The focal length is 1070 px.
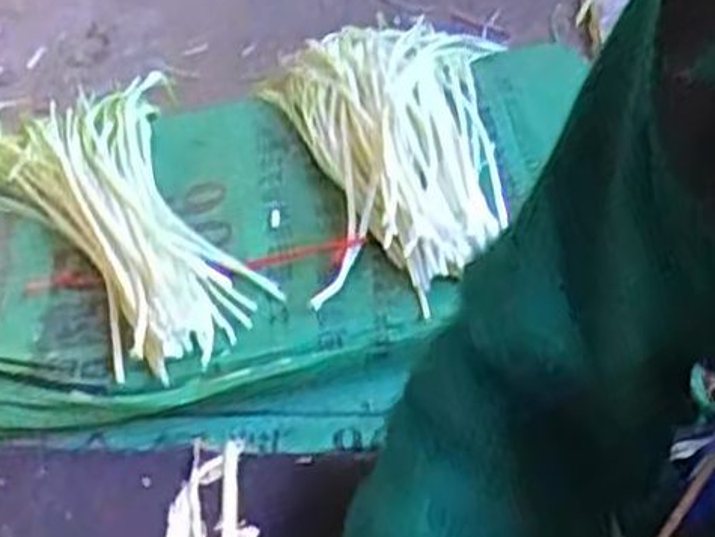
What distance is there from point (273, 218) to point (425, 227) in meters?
0.153

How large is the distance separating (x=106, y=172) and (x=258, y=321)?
0.201 metres

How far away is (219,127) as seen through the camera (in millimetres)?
1011

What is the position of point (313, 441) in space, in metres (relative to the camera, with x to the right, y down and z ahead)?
(-0.033, 0.133, 0.819)

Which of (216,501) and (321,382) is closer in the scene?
(216,501)

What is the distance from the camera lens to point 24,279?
860 mm

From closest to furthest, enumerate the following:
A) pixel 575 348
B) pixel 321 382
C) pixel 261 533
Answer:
pixel 575 348, pixel 261 533, pixel 321 382

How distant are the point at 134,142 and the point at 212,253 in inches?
6.34

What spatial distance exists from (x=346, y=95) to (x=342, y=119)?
0.030 meters

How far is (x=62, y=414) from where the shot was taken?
78.2 centimetres

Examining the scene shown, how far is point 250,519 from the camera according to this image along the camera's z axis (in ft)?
1.343

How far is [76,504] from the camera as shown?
409 millimetres

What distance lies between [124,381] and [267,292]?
0.419ft

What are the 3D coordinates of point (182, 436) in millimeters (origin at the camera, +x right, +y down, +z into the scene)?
(-132, 127, 808)

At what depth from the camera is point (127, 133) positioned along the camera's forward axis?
97.1 cm

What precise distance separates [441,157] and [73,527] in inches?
21.56

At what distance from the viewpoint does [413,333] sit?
807 millimetres

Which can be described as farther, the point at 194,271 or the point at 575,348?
the point at 194,271

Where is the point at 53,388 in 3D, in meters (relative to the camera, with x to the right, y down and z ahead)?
(-0.223, 0.089, 0.790)

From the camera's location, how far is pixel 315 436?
2.681 feet

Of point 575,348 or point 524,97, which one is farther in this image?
point 524,97

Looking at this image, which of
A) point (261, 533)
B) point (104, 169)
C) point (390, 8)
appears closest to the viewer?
point (261, 533)

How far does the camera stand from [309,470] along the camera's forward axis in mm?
435
